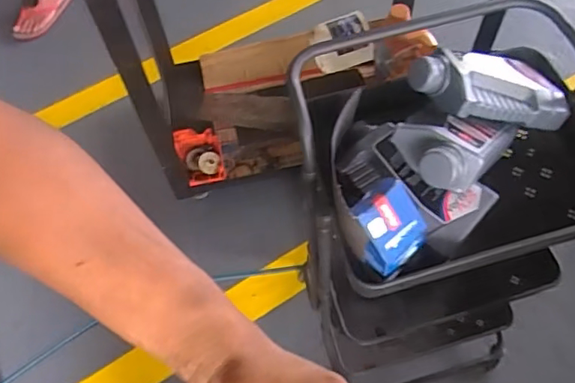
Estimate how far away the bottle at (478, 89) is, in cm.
76.1
